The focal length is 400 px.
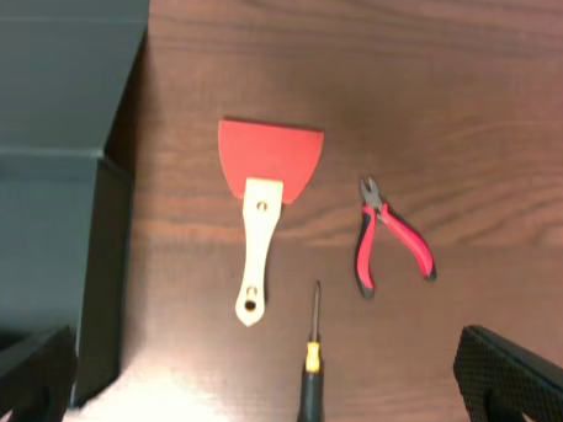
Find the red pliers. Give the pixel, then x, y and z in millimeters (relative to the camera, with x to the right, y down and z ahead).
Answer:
(405,238), at (113, 25, 369)

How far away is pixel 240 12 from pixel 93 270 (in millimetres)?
290

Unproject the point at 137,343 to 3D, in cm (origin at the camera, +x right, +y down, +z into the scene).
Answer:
(-12.8, 11.8, 34.8)

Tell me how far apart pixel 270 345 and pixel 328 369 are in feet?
0.182

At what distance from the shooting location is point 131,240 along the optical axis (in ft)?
1.190

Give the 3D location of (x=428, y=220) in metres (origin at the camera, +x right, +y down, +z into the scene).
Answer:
(0.137, 0.009, 0.381)

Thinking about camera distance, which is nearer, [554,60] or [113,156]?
[113,156]

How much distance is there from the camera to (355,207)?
380mm

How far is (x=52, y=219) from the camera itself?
14.08 inches

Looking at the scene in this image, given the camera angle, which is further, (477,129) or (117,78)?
(477,129)

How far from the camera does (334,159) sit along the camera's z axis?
38.7 centimetres

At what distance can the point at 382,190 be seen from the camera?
0.384 metres

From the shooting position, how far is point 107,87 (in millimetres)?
336

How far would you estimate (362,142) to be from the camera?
39.1 centimetres

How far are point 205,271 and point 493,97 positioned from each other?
1.082 feet

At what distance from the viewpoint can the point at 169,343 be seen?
0.349 metres

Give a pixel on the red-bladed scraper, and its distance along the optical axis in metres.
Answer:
(266, 226), 0.357 metres

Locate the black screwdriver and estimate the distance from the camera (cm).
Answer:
[311, 361], 34.3 cm

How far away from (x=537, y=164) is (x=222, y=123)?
0.307m

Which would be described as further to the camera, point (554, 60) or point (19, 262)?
point (554, 60)
